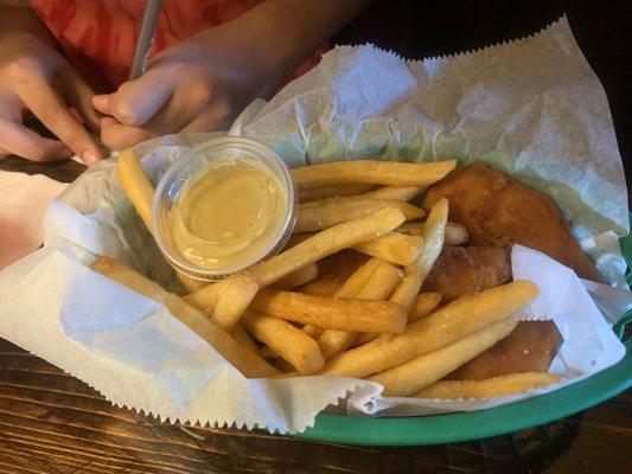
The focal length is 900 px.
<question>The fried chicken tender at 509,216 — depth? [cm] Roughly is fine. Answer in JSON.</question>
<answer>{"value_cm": 40}</answer>
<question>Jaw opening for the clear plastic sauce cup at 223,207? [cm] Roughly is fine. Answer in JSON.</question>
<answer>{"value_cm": 7}</answer>
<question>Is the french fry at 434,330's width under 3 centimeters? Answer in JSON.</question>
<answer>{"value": true}</answer>
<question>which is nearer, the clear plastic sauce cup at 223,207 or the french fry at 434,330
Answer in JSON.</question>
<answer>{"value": "french fry"}</answer>
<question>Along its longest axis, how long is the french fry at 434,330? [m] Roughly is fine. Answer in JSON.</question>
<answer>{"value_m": 0.09}</answer>
